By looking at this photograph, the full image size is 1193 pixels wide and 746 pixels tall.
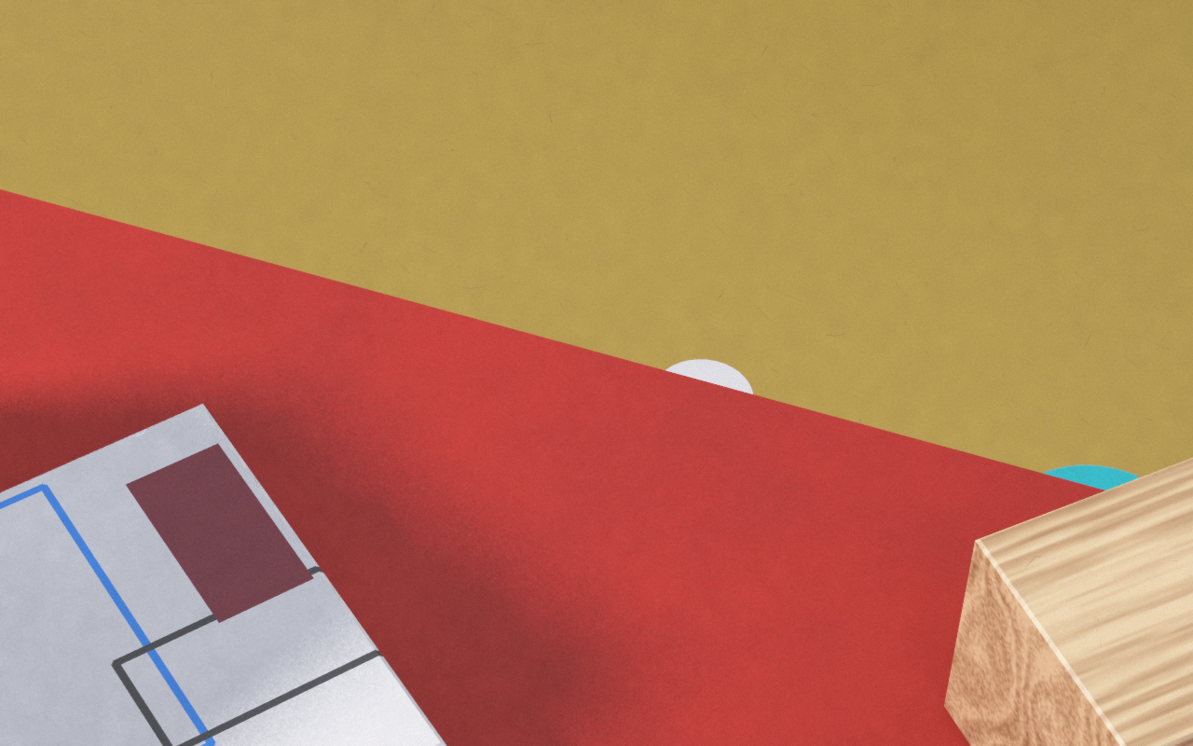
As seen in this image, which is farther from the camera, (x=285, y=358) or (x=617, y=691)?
(x=285, y=358)

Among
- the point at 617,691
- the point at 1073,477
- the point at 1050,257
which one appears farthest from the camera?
the point at 1050,257

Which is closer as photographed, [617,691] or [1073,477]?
[617,691]

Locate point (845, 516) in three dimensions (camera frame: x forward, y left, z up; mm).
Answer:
(550, -45, -26)

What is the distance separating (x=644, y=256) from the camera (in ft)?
6.508

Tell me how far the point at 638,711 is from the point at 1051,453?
4.551 feet

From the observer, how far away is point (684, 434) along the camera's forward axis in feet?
1.843

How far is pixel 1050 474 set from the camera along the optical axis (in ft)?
2.807

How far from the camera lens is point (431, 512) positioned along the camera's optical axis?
54.8 centimetres

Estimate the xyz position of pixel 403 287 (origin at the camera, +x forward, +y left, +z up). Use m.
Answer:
(1.961, 0.126, 0.055)

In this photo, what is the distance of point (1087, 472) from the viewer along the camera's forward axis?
85.6cm

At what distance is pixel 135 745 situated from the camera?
48.0 cm

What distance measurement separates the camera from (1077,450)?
1881 mm

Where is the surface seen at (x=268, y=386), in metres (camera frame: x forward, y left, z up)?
(0.567, 0.062, -0.003)

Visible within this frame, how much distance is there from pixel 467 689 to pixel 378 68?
1.603 meters

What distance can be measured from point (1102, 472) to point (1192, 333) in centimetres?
112.0

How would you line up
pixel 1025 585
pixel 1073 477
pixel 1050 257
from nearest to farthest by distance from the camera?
pixel 1025 585 → pixel 1073 477 → pixel 1050 257

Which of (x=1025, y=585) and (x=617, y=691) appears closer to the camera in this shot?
(x=1025, y=585)

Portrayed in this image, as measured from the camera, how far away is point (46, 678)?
0.488 metres

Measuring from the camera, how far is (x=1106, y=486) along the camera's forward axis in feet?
2.799

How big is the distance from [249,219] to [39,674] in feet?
4.998

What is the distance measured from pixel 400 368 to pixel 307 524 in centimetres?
4.1

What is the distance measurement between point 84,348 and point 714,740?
147 millimetres
